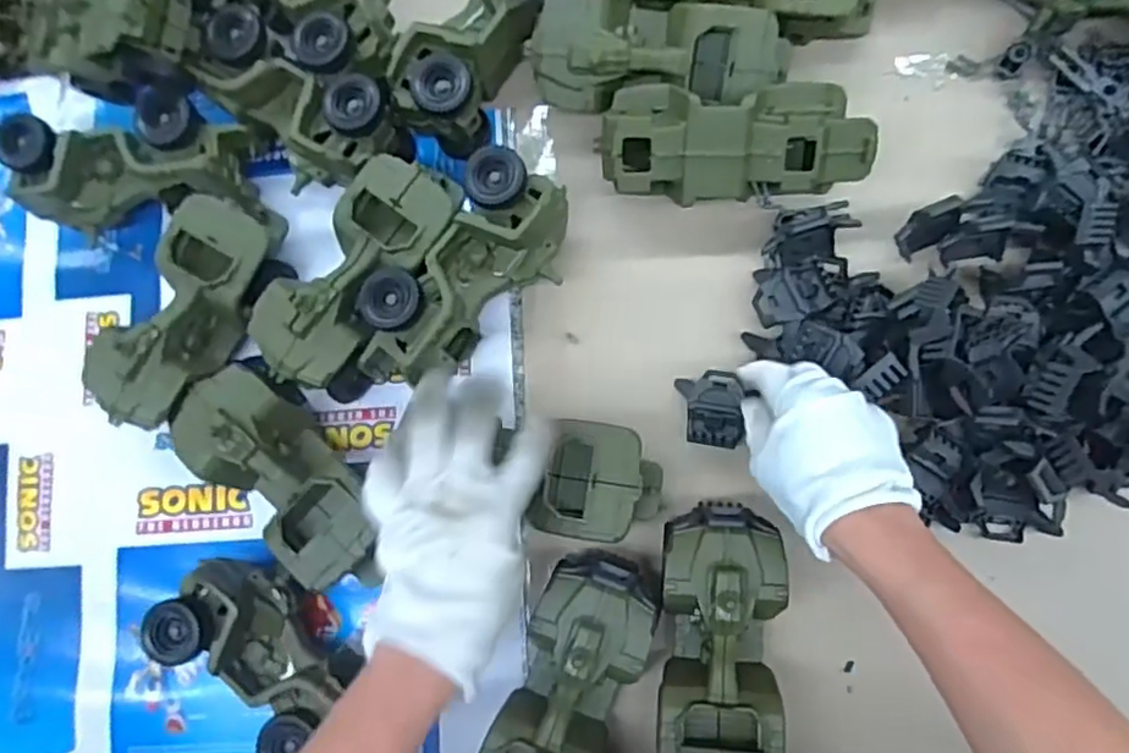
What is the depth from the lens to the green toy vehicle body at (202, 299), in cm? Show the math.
Edges: (249, 214), (118, 423)
Physical span across the view ≈ 18.3 cm
Span in pixels = √((249 - 118)² + (423 - 214)²) = 247 px
Focal length ≈ 720 px
Depth = focal length · physical span / span in pixels = 720 · 18.3 / 247 = 53.3 cm
